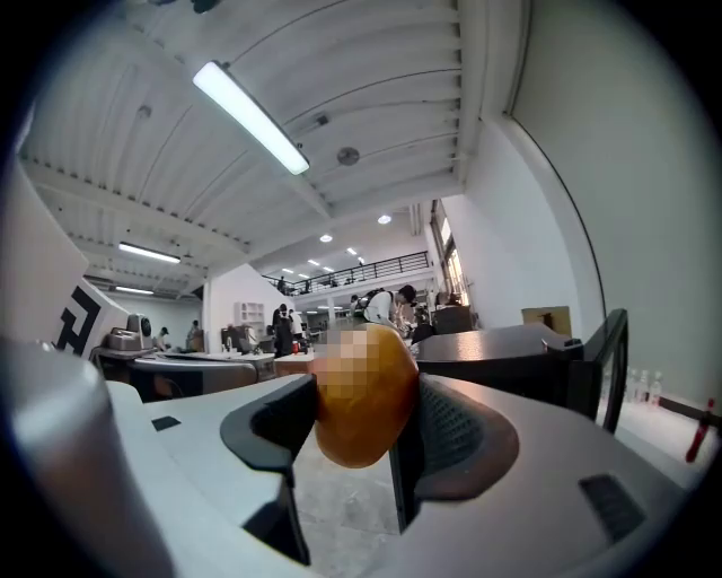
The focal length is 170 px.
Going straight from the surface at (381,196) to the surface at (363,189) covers 0.30 m.
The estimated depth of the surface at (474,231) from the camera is 2.28 m.
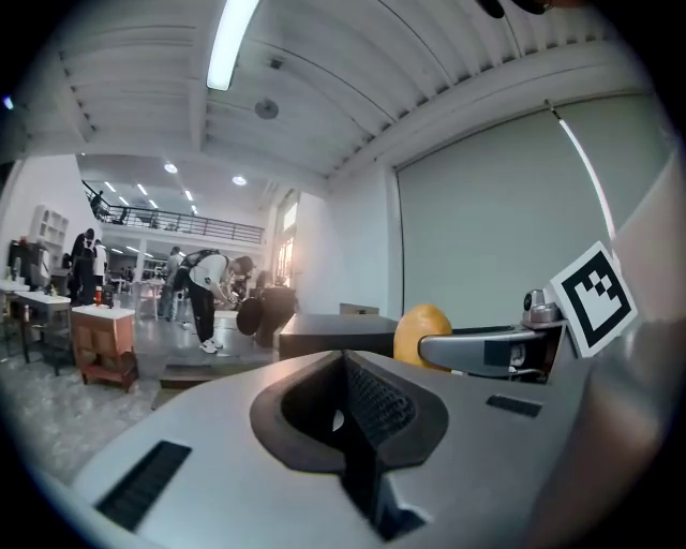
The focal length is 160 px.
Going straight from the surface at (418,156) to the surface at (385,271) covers 1.49 m.
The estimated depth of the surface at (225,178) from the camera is 4.95 m.
